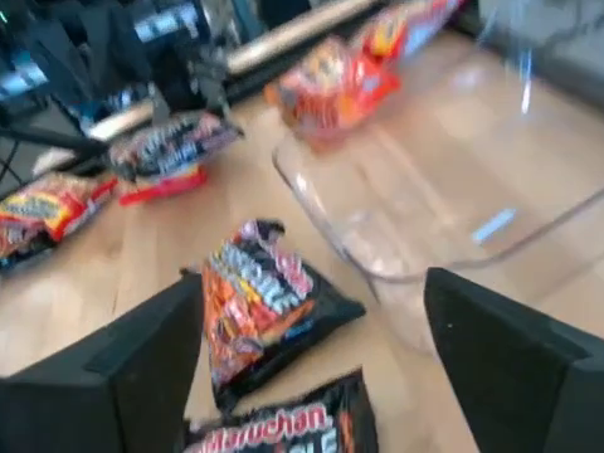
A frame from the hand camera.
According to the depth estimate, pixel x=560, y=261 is 28 cm from the camera.
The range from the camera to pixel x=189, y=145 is 45 cm.
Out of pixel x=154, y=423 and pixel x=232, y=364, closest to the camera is pixel x=154, y=423.
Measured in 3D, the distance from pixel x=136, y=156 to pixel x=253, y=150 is 14 cm.
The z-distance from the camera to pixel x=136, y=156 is 45 cm.
